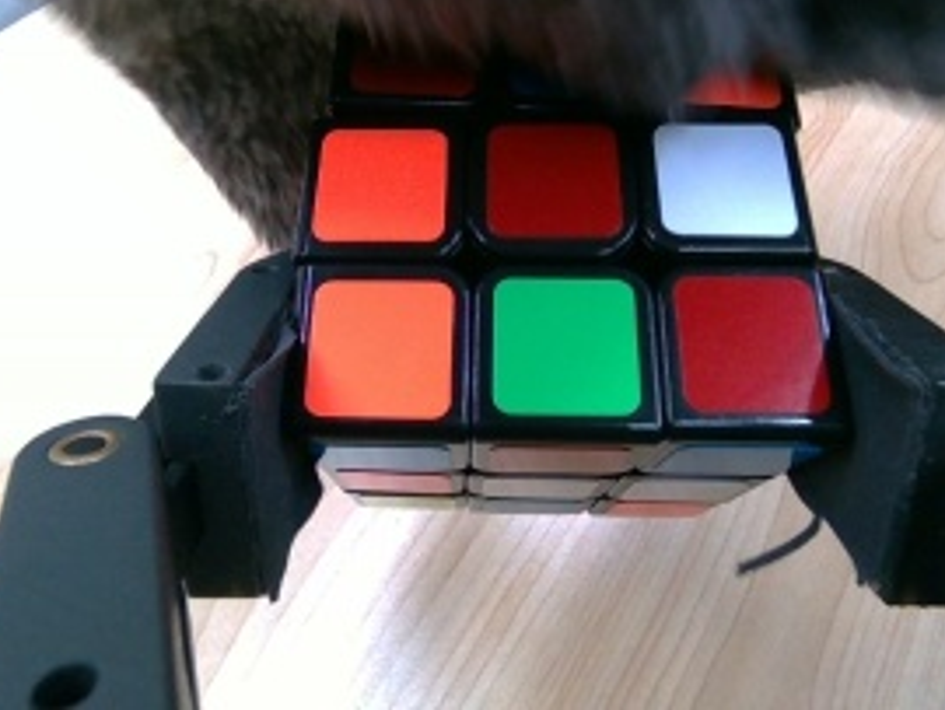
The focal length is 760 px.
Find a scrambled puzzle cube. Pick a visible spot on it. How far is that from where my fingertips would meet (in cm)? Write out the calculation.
Where the fingertips would meet: at (529, 340), depth ≈ 11.4 cm
Scrambled puzzle cube: at (561, 299), depth ≈ 8.7 cm
Ahead = object depth − fingertip depth = 8.7 − 11.4 = -2.7 cm
Right of the fingertips ≈ 0.2 cm
Down from the fingertips ≈ -0.6 cm
Straight-line distance = √(ahead² + right² + down²) = √((-2.7)² + 0.2² + (-0.6)²) = 2.8 cm
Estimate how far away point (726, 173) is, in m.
0.09
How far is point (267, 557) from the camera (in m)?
0.08
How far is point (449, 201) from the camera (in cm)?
9.1
